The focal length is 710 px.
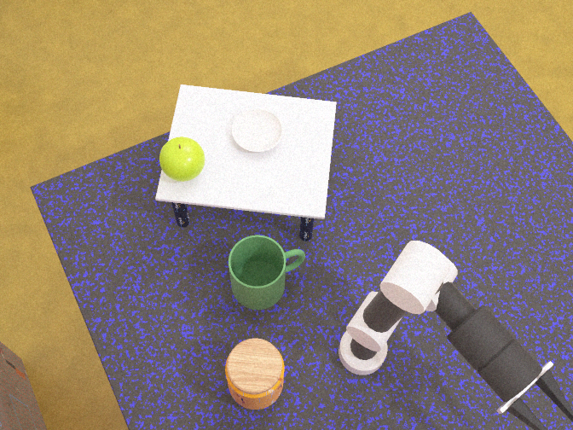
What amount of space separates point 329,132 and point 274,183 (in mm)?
129

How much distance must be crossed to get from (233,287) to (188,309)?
8.5 centimetres

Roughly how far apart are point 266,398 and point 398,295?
334 mm

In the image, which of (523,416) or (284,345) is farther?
(284,345)

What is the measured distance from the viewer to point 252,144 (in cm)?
113.7

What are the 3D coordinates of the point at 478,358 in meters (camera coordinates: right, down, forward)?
(0.245, 0.183, 0.901)

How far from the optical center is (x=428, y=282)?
2.506ft

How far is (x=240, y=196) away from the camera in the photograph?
1101 mm

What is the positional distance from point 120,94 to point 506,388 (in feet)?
5.457

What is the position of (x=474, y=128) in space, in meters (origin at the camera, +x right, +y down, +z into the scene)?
(0.348, -0.160, 1.309)

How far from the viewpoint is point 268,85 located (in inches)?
88.73

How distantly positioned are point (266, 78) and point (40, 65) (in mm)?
709

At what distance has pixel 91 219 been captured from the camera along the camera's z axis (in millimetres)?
1212

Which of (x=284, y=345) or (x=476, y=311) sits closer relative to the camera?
(x=476, y=311)

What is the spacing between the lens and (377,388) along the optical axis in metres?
1.096

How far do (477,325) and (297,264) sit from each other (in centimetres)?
33.7

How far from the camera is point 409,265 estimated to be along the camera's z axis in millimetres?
769

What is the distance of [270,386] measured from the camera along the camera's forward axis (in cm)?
98.6

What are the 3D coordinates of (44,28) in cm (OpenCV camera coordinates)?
(-77.9, -60.1, 233.2)

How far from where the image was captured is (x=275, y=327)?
1136 millimetres
